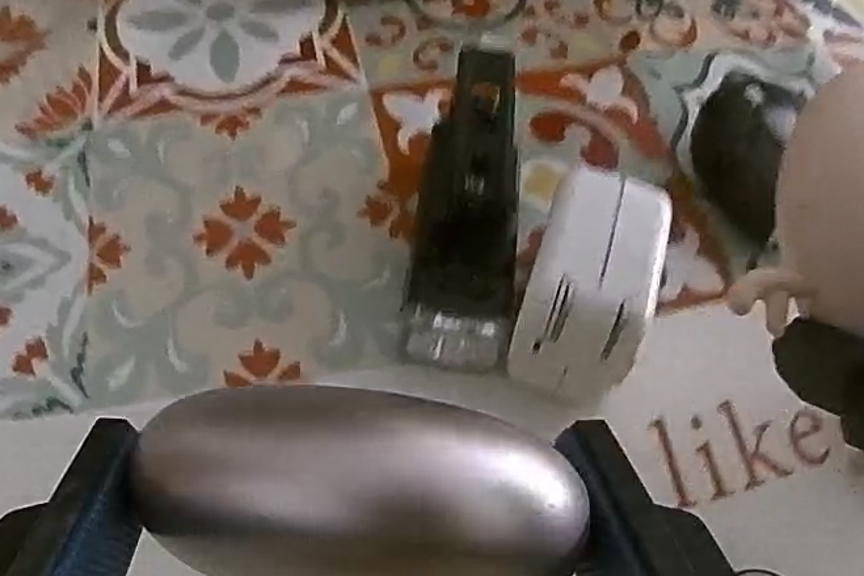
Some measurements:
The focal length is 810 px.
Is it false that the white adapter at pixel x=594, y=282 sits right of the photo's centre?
no
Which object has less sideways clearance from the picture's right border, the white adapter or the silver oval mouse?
the white adapter
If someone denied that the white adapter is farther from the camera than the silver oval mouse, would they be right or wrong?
wrong
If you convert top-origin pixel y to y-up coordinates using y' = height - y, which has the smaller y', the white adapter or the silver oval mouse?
the silver oval mouse
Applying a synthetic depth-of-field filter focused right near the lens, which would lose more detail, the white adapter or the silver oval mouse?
the white adapter
